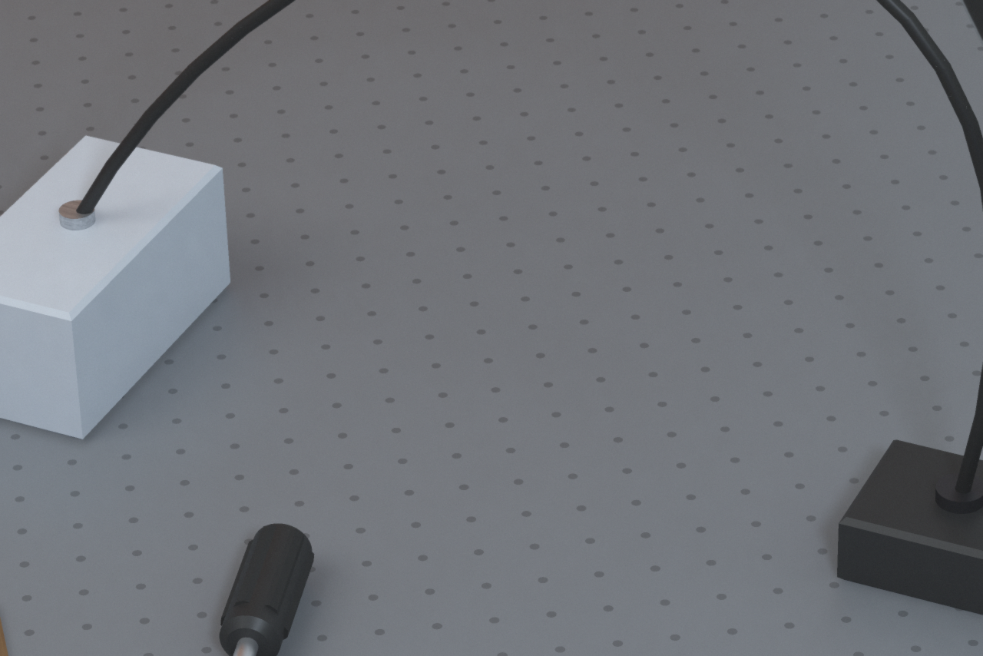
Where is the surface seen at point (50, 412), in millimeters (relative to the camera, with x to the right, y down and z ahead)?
(-161, 31, 1478)

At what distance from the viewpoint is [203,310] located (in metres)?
1.547

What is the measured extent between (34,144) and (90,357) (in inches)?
8.31

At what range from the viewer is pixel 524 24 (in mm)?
1732

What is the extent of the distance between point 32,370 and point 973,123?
14.76 inches

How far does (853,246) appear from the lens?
1.579m

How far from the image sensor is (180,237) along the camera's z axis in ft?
4.971

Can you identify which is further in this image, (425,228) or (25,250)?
(425,228)

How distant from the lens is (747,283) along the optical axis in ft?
5.113

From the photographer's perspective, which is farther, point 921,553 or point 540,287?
point 540,287

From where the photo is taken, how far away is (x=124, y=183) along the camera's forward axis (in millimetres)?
1524

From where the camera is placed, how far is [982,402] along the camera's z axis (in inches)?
53.40

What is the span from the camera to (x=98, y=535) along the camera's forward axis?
4.696ft

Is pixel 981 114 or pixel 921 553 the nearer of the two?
pixel 921 553

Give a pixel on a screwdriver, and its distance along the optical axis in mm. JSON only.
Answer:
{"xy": [266, 591], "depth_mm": 1367}

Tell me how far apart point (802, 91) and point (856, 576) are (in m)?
0.339

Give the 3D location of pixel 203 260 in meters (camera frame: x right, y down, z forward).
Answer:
(-0.109, -0.026, 1.537)

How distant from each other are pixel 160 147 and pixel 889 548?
0.412 m
